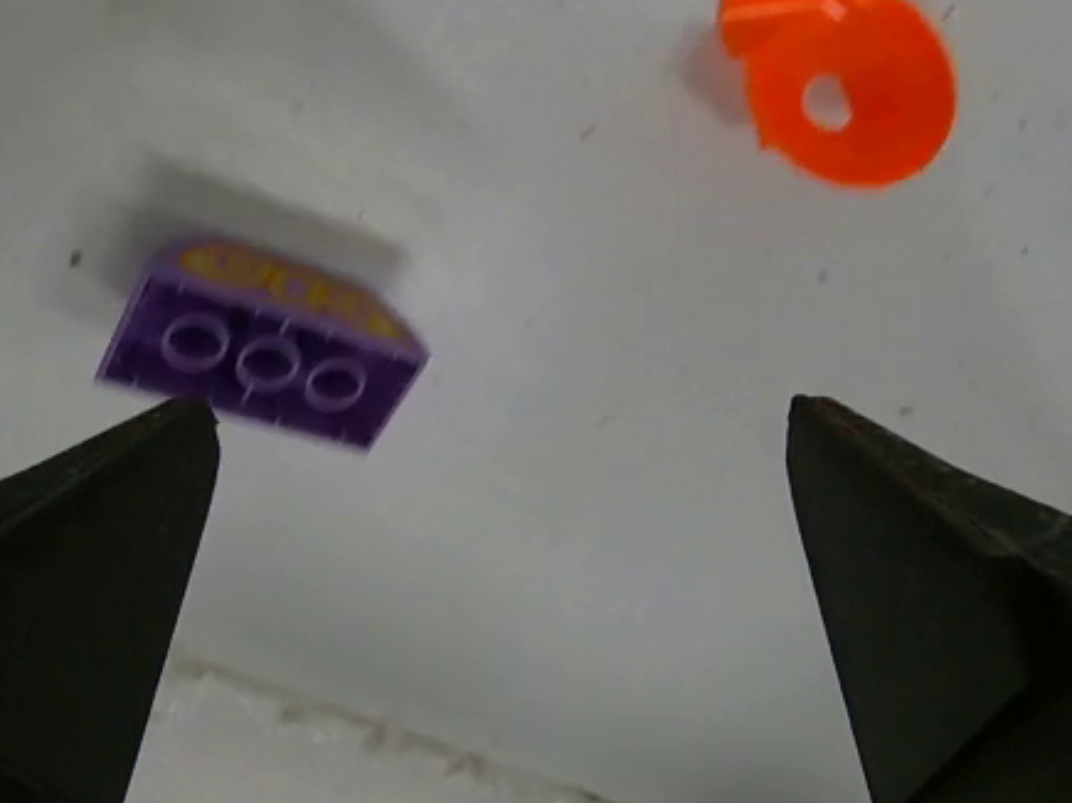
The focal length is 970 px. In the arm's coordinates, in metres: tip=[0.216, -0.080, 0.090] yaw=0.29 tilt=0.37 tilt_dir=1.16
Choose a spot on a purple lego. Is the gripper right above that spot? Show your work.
Purple lego: pixel (262, 346)
Going straight down, the gripper lands at: (415, 177)
Gap right in the picture ≈ -0.039 m
Gap up in the picture ≈ -0.025 m
Picture right, in the arm's axes = (cos(yaw), sin(yaw)) = (cos(0.29), sin(0.29)) = (0.958, 0.286)
Picture up, in the arm's axes = (-sin(yaw), cos(yaw)) = (-0.286, 0.958)
Move = gap right × picture right + gap up × picture up = -0.039 × (0.958, 0.286) + (-0.025) × (-0.286, 0.958) = (-0.030, -0.035) m
New position = tip + move = (0.216, -0.080) + (-0.030, -0.035) = (0.186, -0.115) m
Length of the move = √((-0.030)² + (-0.035)²) = 0.046 m
Lined up (within 0.02 m)? 0.046 ≥ 0.02, so no
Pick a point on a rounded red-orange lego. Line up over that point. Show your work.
Rounded red-orange lego: pixel (839, 75)
Going straight down, the gripper lands at: (415, 177)
Gap right in the picture ≈ 0.096 m
Gap up in the picture ≈ 0.017 m
Picture right, in the arm's axes = (cos(yaw), sin(yaw)) = (cos(0.29), sin(0.29)) = (0.958, 0.286)
Picture up, in the arm's axes = (-sin(yaw), cos(yaw)) = (-0.286, 0.958)
Move = gap right × picture right + gap up × picture up = 0.096 × (0.958, 0.286) + 0.017 × (-0.286, 0.958) = (0.087, 0.044) m
New position = tip + move = (0.216, -0.080) + (0.087, 0.044) = (0.303, -0.036) m
Length of the move = √(0.087² + 0.044²) = 0.097 m
Lined up before moving (within 0.02 m)? 0.097 ≥ 0.02, so no
